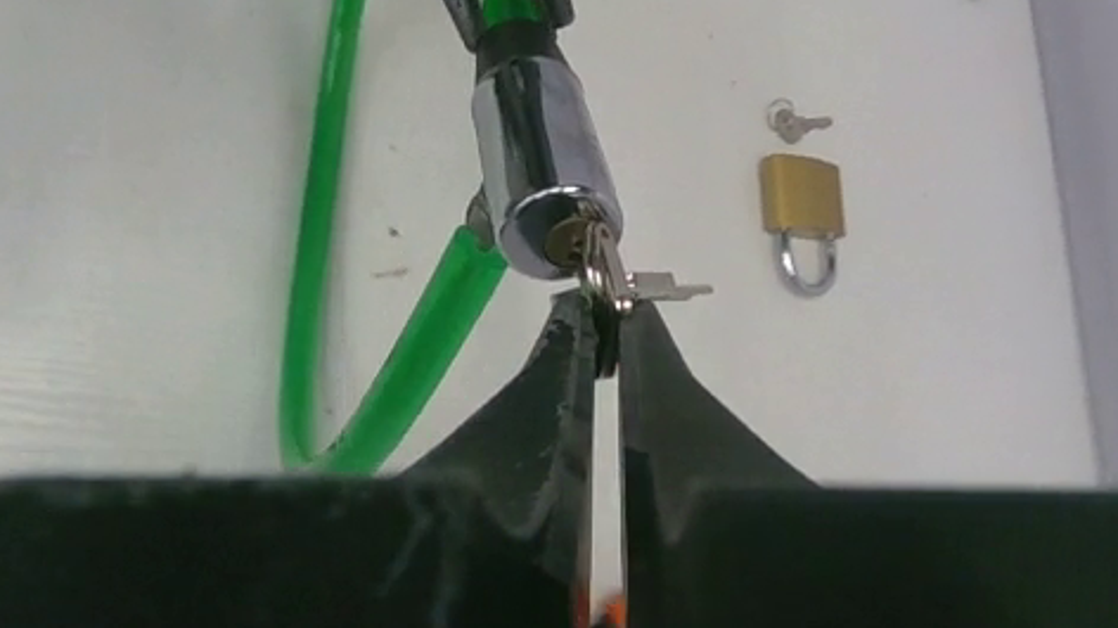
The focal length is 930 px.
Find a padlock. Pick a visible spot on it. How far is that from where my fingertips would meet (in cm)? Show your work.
Where the fingertips would meet: at (610, 322), depth ≈ 14.9 cm
Padlock: at (801, 188), depth ≈ 47.5 cm
Forward = object depth - fingertip depth = 47.5 - 14.9 = 32.6 cm
Right of the fingertips ≈ 9.5 cm
Down from the fingertips ≈ -3.0 cm
Total distance = √(forward² + right² + down²) = √(32.6² + 9.5² + (-3.0)²) = 34.1 cm
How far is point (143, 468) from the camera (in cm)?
29.7
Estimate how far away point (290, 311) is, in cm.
33.2
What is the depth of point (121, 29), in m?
0.33
